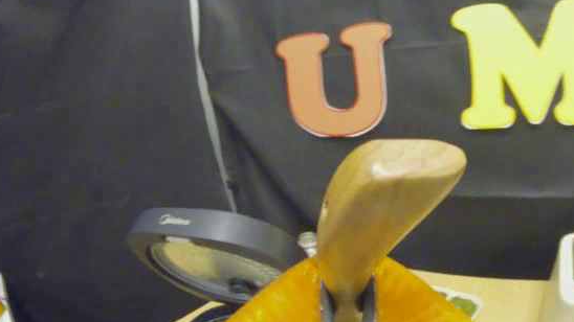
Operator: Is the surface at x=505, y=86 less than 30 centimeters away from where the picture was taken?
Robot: No
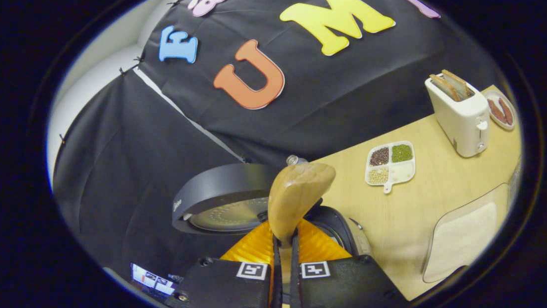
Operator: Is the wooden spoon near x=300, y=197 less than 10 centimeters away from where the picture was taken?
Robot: Yes
